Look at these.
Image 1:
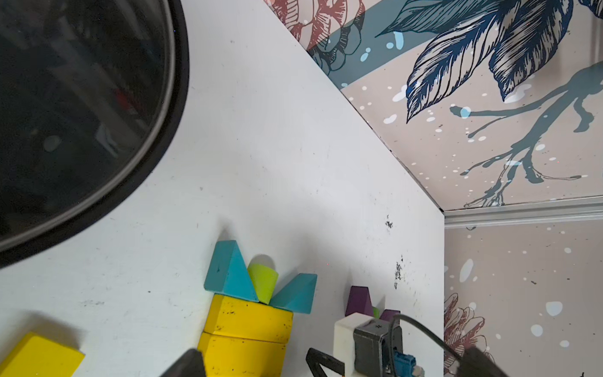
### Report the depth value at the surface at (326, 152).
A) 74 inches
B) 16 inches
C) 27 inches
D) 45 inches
B) 16 inches

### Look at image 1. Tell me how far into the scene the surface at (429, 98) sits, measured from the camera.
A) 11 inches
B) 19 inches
B) 19 inches

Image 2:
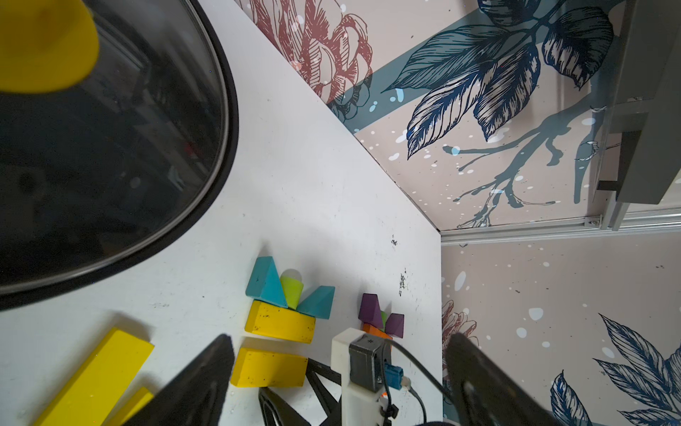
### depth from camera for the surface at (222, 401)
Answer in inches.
3 inches

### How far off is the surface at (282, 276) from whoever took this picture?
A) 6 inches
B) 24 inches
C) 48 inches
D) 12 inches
D) 12 inches

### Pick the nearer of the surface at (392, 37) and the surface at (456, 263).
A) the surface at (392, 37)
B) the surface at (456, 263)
A) the surface at (392, 37)

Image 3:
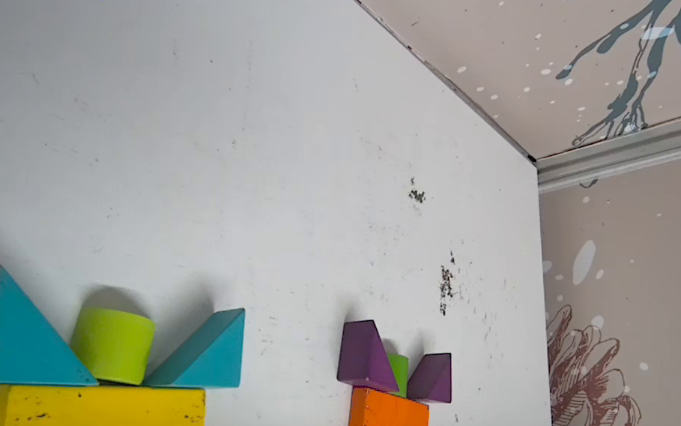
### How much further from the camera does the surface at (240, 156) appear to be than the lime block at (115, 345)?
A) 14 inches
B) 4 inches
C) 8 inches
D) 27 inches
B) 4 inches

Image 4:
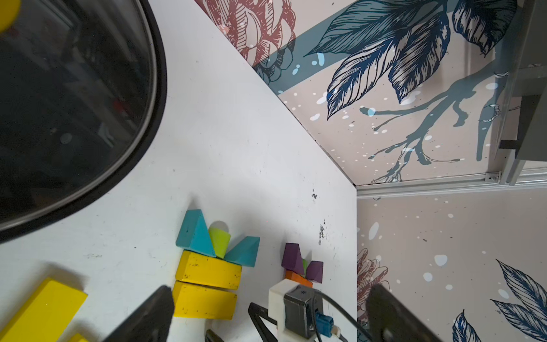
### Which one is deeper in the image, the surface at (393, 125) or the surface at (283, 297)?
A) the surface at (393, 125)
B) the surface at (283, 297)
A) the surface at (393, 125)

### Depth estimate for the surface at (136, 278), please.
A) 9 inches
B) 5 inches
A) 9 inches

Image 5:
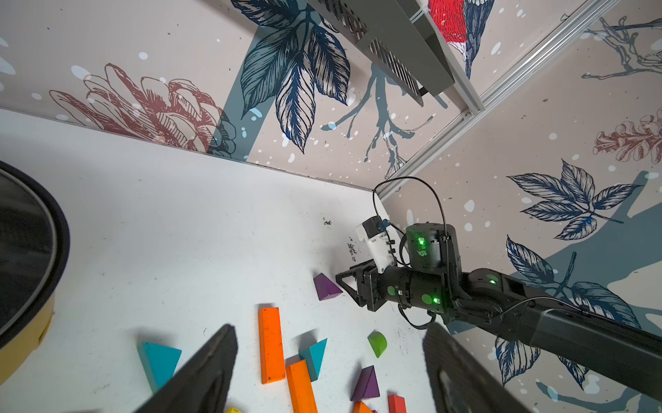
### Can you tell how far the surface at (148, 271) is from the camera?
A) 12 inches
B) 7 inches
A) 12 inches

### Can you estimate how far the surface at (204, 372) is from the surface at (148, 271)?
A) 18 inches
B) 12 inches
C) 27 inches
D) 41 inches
B) 12 inches

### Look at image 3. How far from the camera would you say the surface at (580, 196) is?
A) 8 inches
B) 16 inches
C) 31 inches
C) 31 inches

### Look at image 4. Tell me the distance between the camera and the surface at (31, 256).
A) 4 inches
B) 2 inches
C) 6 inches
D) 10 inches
C) 6 inches

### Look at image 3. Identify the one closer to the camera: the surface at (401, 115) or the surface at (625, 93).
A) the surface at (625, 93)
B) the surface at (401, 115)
B) the surface at (401, 115)

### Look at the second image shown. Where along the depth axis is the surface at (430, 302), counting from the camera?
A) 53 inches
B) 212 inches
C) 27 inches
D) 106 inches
C) 27 inches

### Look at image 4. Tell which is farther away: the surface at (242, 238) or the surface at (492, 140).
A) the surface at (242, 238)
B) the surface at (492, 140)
B) the surface at (492, 140)

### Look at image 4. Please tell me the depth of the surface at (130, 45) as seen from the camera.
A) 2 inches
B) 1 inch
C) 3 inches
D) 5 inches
D) 5 inches

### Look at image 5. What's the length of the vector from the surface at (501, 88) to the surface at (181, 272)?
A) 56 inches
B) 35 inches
B) 35 inches

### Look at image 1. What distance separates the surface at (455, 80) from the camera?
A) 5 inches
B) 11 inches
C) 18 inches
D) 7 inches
C) 18 inches

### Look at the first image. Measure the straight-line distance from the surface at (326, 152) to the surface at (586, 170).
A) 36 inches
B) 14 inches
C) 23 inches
C) 23 inches

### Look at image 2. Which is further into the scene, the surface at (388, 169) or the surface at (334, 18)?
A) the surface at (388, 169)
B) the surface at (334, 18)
A) the surface at (388, 169)

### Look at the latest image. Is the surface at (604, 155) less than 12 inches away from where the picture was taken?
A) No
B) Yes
A) No

